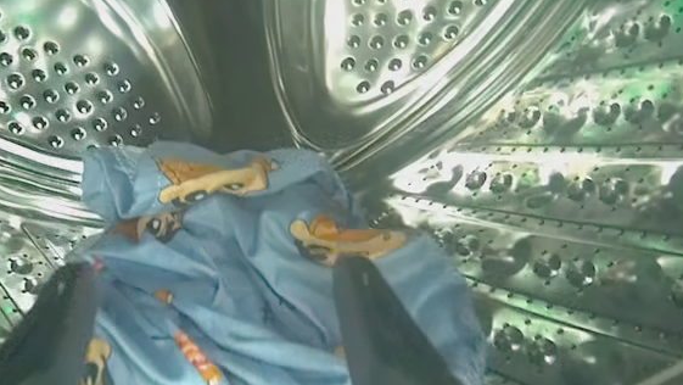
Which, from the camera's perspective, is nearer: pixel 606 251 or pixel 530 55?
pixel 606 251

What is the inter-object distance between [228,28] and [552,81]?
0.637 feet

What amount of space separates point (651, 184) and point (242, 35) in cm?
22.7

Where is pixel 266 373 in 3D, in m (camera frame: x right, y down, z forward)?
(-0.024, 0.055, 0.187)

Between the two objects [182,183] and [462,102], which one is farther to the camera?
[462,102]

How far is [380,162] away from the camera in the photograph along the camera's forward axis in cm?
43.6

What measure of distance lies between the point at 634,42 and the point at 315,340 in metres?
0.238

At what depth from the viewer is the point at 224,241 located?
23.9cm

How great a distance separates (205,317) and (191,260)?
3.4cm

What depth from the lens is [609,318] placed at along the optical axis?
0.961 ft

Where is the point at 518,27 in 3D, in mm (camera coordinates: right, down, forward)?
(107, -103, 391)

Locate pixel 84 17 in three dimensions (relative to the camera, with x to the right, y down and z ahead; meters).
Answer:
(-0.153, -0.106, 0.337)

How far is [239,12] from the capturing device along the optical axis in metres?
0.349

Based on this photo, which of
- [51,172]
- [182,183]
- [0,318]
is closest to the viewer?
[182,183]

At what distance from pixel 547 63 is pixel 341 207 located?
7.87 inches

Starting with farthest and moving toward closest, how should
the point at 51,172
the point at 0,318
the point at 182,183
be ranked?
1. the point at 51,172
2. the point at 0,318
3. the point at 182,183

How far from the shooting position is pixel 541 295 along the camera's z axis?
0.319m

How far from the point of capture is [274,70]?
1.245 ft

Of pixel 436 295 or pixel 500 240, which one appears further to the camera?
pixel 500 240

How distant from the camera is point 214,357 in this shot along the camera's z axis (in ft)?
0.606

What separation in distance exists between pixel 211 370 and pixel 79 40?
25.1cm

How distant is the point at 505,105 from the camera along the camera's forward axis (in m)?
0.400

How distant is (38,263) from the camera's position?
0.344 meters
